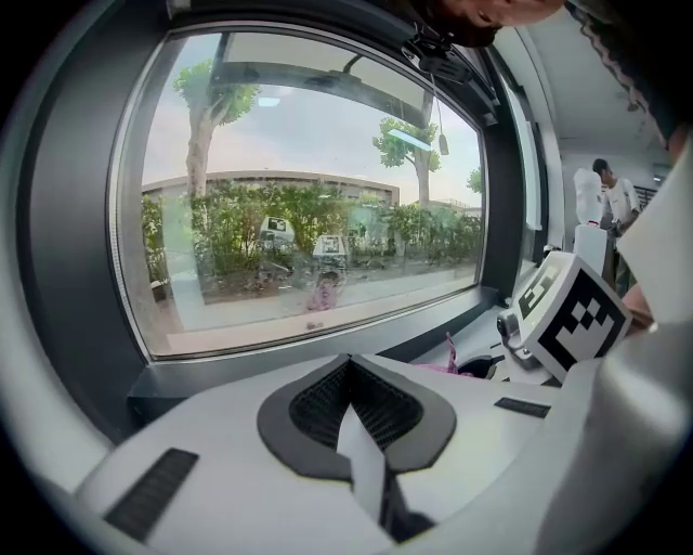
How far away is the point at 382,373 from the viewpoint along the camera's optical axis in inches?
2.99

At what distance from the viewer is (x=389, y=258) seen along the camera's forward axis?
12.38 inches

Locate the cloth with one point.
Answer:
[452,369]

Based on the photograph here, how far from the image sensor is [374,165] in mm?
258

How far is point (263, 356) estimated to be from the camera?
0.204 m

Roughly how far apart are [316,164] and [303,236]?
114 mm

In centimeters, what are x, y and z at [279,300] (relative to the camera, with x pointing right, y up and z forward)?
(-10.6, -3.9, 24.1)

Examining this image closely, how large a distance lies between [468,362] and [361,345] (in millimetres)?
145

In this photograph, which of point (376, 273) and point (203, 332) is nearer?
point (203, 332)

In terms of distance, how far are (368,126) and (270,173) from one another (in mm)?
198

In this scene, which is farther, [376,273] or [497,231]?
[497,231]

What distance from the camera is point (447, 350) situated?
0.277m

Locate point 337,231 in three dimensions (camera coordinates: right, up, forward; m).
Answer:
(-0.018, 0.071, 0.258)

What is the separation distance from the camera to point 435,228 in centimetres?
35.9

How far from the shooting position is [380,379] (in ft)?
0.236

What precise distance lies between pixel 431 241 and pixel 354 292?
22.6 cm

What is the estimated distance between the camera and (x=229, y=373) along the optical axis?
163 mm
